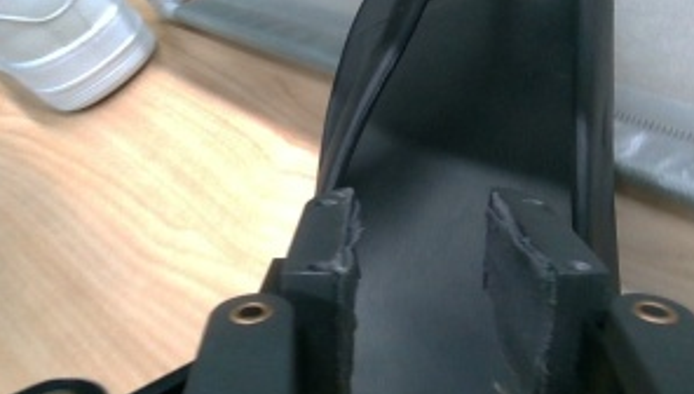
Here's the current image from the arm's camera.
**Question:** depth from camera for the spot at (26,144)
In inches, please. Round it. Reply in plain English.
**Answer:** Somewhere near 13in.

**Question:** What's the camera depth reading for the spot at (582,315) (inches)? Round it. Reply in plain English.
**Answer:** Looks like 3in.

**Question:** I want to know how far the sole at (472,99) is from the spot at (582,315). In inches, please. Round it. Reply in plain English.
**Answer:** I get 5in.

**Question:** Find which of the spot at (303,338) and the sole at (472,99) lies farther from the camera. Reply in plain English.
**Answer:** The sole at (472,99) lies farther out.

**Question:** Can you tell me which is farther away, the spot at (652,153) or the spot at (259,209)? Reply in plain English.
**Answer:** The spot at (259,209) is further.

